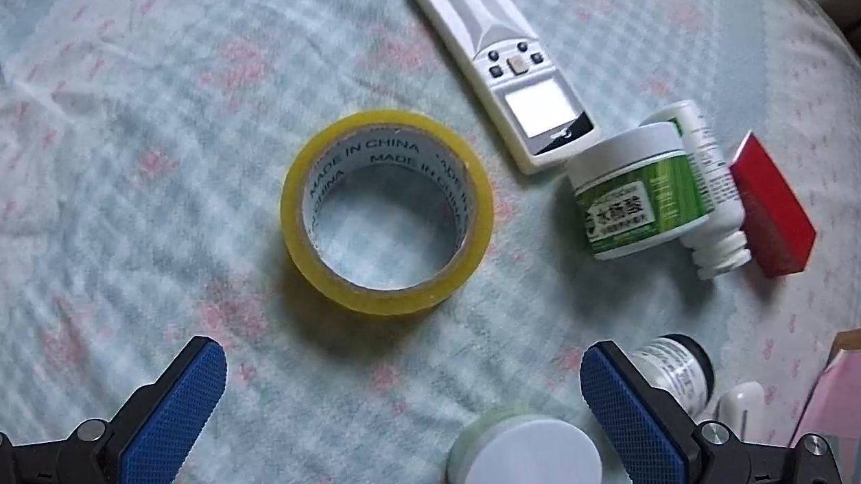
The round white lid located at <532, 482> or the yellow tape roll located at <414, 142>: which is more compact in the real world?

The round white lid

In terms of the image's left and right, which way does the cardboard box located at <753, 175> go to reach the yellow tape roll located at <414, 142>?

Left

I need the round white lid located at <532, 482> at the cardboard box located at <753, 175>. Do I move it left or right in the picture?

Right

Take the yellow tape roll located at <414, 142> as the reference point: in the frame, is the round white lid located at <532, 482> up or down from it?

Down

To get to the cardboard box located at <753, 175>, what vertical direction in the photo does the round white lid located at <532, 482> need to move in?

Up

